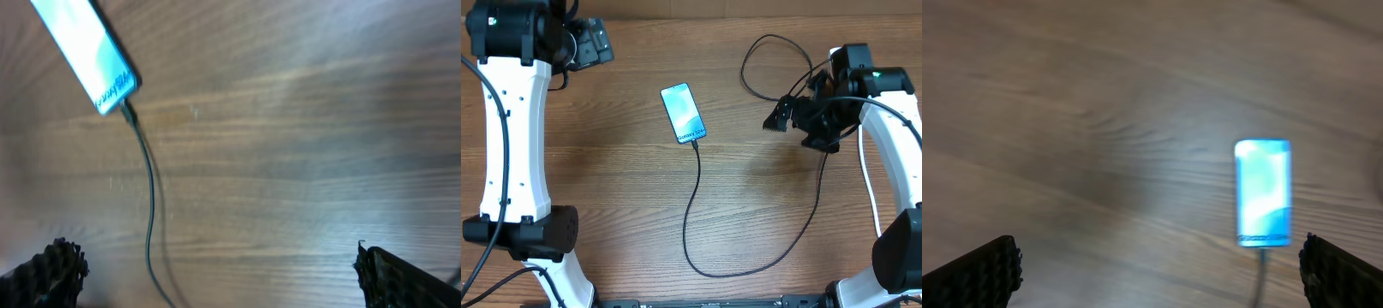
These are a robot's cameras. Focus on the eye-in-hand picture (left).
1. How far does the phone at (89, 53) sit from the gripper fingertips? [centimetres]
approximately 27.7 centimetres
